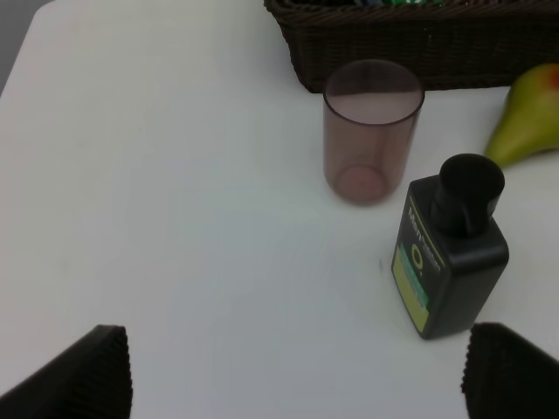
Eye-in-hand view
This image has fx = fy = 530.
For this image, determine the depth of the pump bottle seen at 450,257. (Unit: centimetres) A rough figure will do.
28 cm.

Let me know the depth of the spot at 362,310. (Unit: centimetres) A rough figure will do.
37 cm.

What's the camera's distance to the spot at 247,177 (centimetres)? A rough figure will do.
44 cm.

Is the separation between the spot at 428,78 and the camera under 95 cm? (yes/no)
Yes.

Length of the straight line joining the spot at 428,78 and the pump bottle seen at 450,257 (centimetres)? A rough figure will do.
25 cm.

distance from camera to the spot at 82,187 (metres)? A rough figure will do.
0.44 m.

